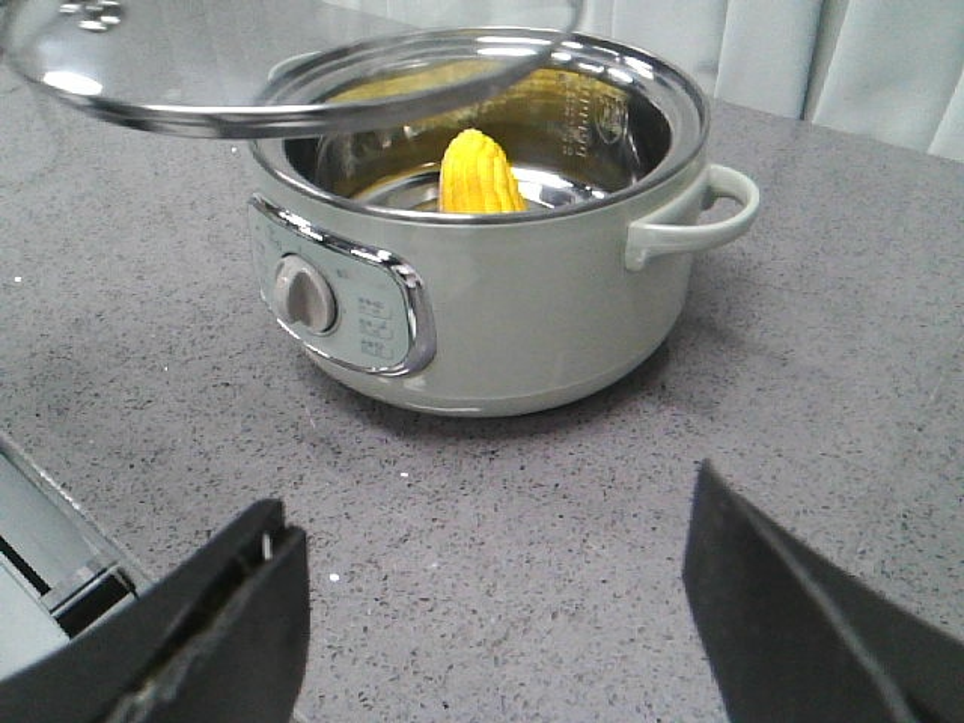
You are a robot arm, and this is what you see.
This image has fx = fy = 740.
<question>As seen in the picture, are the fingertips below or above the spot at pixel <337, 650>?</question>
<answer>Above.</answer>
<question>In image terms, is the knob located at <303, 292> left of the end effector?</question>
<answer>Yep.</answer>
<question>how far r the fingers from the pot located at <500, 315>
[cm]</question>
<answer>About 22.3 centimetres.</answer>
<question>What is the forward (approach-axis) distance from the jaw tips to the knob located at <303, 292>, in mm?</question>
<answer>About 239 millimetres.</answer>
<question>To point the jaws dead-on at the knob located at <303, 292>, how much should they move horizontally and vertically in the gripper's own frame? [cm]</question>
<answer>Left by 8.7 centimetres, down by 3.0 centimetres.</answer>
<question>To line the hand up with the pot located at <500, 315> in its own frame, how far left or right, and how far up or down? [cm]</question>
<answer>Right by 0.6 centimetres, down by 3.5 centimetres.</answer>
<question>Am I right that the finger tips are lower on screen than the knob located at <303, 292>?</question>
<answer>Yep.</answer>
